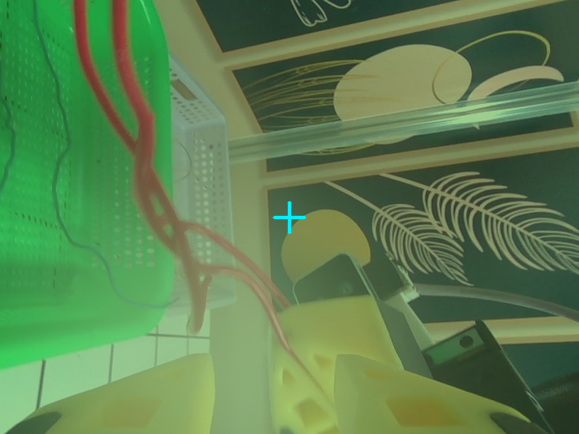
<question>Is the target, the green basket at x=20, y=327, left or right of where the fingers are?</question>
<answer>Left</answer>
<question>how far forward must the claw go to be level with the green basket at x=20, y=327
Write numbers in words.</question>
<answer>One hundred twenty-seven millimetres</answer>
